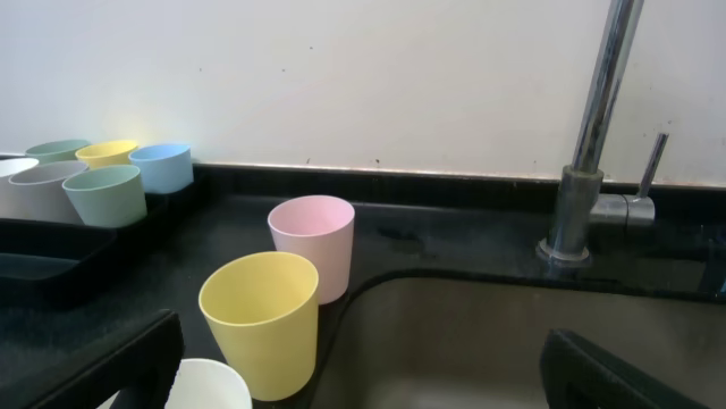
If someone pokes the right side of the yellow cup @ x=258, y=301 from the camera's perspective, does it slide farther or closer with respect to the tap @ x=583, y=208?
1) closer
2) farther
=> 2)
Should I tell a person facing the camera to turn to their left from the pink cup @ x=311, y=220 to find the tap @ x=583, y=208?
1) yes
2) no
=> 1)
To grab the pink cup @ x=311, y=220, should the gripper head left or right in the camera's view?
1) left
2) right
=> 1)
